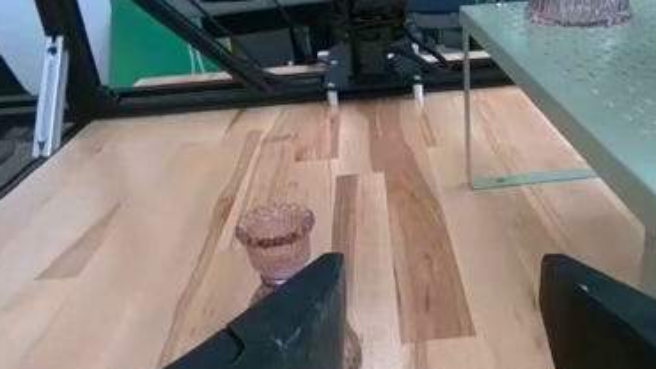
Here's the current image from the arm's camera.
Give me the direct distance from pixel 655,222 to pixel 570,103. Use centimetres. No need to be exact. 8
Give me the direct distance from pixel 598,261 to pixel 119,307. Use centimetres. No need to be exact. 32
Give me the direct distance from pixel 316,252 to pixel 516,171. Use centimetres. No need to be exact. 20
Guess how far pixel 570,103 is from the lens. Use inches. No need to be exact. 9
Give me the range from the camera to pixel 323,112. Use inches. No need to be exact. 28
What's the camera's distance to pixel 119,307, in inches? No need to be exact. 16
